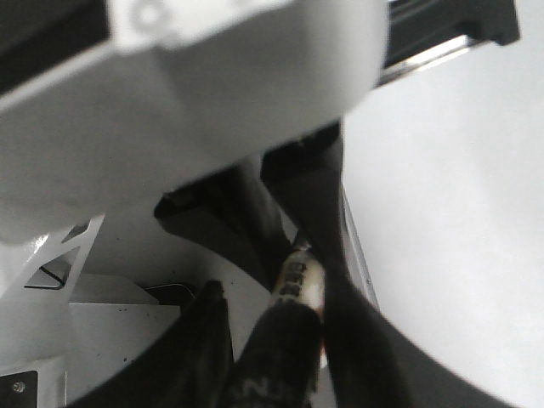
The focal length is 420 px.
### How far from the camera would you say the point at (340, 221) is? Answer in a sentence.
In this image, the depth of the point at (340, 221) is roughly 0.145m.

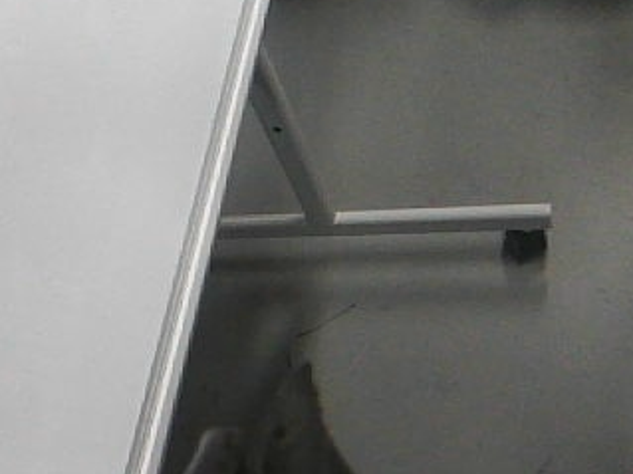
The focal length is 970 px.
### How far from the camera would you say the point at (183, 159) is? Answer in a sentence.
In this image, the depth of the point at (183, 159) is roughly 0.539m.

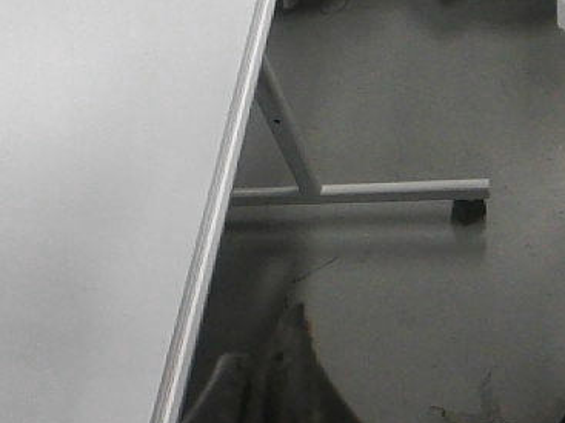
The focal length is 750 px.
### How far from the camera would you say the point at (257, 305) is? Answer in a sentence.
In this image, the depth of the point at (257, 305) is roughly 1.347m.

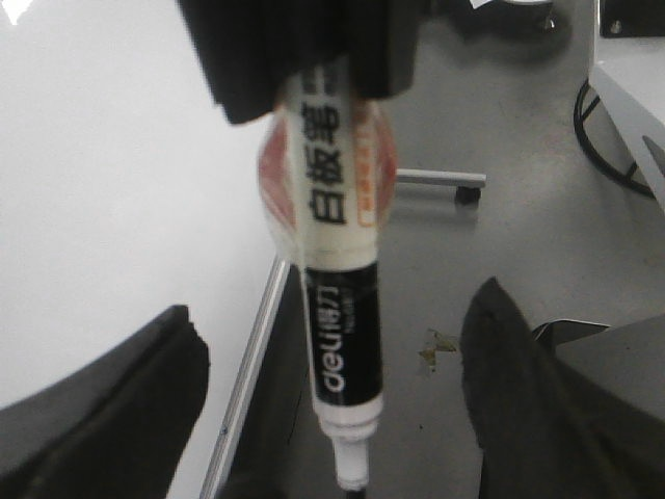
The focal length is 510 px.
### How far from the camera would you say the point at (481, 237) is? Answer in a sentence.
In this image, the depth of the point at (481, 237) is roughly 1.197m.

